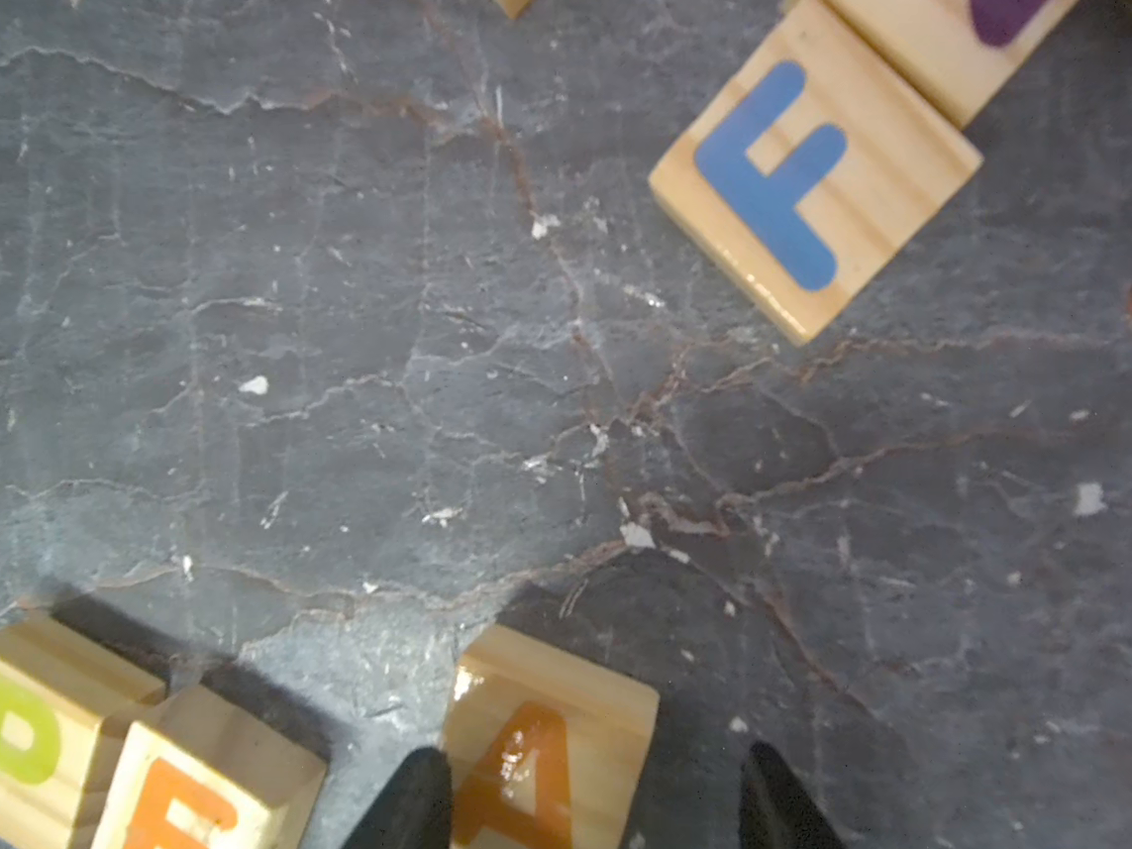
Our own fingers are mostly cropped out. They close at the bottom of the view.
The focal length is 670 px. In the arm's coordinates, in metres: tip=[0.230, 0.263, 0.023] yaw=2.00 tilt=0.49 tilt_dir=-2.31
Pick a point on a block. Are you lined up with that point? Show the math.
Block: pixel (548, 771)
Where the gripper would land: (602, 800)
Error right in the image ≈ -0.007 m
Error up in the image ≈ 0.003 m
Image right, in the arm's axes = (cos(yaw), sin(yaw)) = (cos(2.00), sin(2.00)) = (-0.416, 0.909)
Image up, in the arm's axes = (-sin(yaw), cos(yaw)) = (-0.909, -0.416)
Move = error right * image right + error up * image up = -0.007 * (-0.416, 0.909) + 0.003 * (-0.909, -0.416) = (0.000, -0.008) m
Target = tip + move = (0.230, 0.263) + (0.000, -0.008) = (0.230, 0.255) m
Distance to move = sqrt(0.000^2 + (-0.008)^2) = 0.008 m
Lined up (within 0.02 m)? 0.008 < 0.02, so yes
